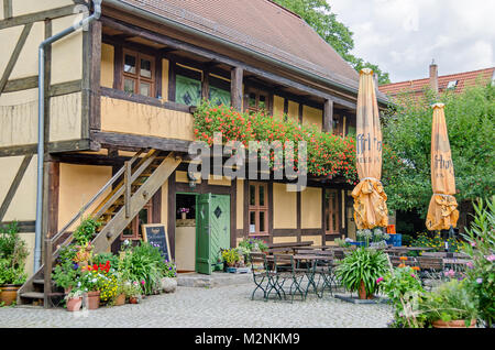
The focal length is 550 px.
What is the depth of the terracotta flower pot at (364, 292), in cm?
904.7
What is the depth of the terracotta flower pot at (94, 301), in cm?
882.0
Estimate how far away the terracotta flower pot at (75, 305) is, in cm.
866.4
